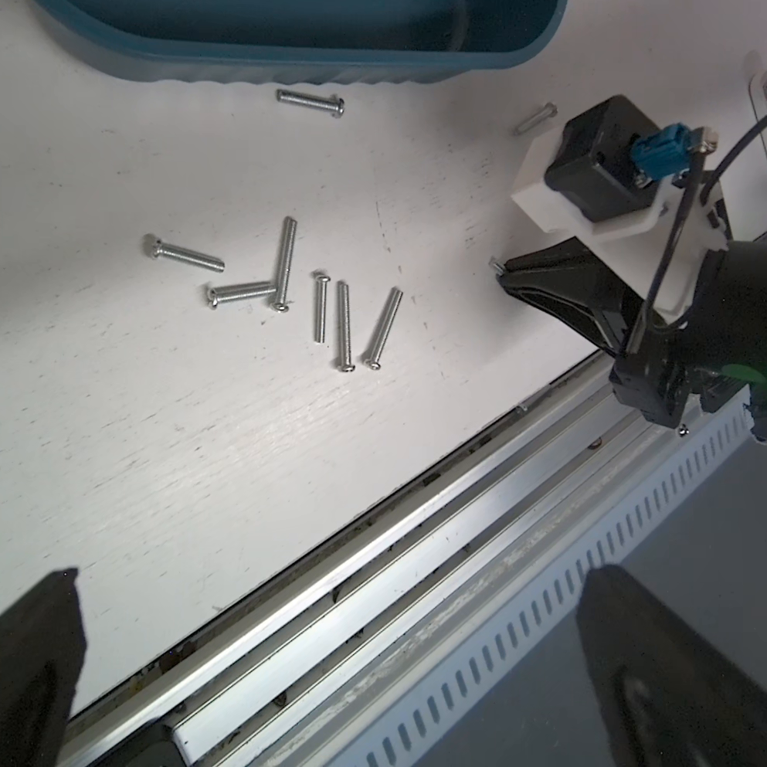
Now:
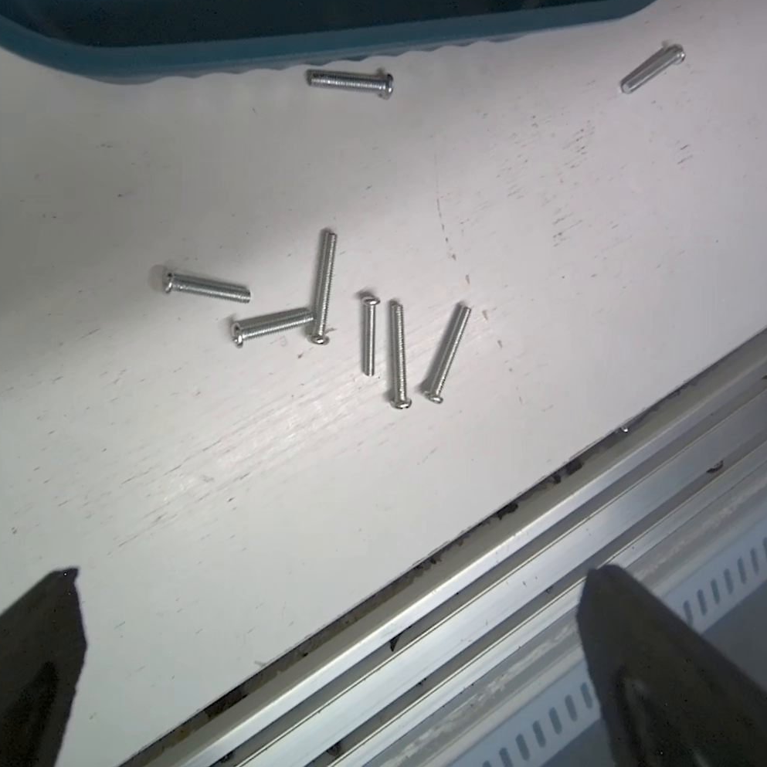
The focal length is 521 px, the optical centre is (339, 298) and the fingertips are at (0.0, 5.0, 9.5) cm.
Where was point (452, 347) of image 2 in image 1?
[388, 324]
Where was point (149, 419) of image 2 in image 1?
[130, 369]
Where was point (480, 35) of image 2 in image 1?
[412, 65]
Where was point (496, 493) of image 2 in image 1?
[422, 455]
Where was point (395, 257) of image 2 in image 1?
[342, 246]
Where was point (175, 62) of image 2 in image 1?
[182, 54]
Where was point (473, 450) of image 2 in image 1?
[404, 416]
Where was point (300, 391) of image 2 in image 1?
[262, 353]
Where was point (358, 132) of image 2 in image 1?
[315, 142]
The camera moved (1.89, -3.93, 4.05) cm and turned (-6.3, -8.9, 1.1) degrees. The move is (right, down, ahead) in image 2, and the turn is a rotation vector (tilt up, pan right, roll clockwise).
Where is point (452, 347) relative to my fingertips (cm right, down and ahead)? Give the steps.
Same point in image 1: (388, 324)
Lens distortion: small
Without the rotation = (388, 324) rotated by (6.3, 8.9, -1.1) degrees = (472, 265)
Shift in y = 265 - 347 = -82 px
Pixels from centre = 265 - 298 = -33 px
Depth = (focal length * move down - pixels from centre * move ahead) / shift = (521 * (-3.93) - (-33) * 4.05) / (-82) = (-2047.53 - (-133.65)) / (-82) = -1913.88 / (-82) = 23.3 cm
Right of the camera = (x - centre x) * depth / focal length = (452 - 339) * 23.3 / 521 = 5.1 cm
Down from the camera = (y - centre y) * depth / focal length = (347 - 298) * 23.3 / 521 = 2.2 cm
From the fingertips = (right, down, depth) - fingertips = (5.1, 2.2, 23.3) - (0.0, 5.0, 9.5) = (5.1, -2.8, 13.8) cm
Between the fingers? no
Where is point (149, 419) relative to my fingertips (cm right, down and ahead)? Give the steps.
Same point in image 1: (130, 369)
Lens distortion: small
Without the rotation = (130, 369) rotated by (6.3, 8.9, -1.1) degrees = (221, 312)
Shift in y = 312 - 419 = -107 px
Pixels from centre = 312 - 298 = 14 px
Depth = (focal length * move down - pixels from centre * move ahead) / shift = (521 * (-3.93) - 14 * 4.05) / (-107) = (-2047.53 - 56.7) / (-107) = -2104.23 / (-107) = 19.7 cm
Right of the camera ~ -7.2 cm
Down from the camera ~ 4.3 cm
From the fingertips = (right, down, depth) - fingertips = (-7.2, 4.3, 19.7) - (0.0, 5.0, 9.5) = (-7.2, -0.7, 10.2) cm
Between the fingers? no
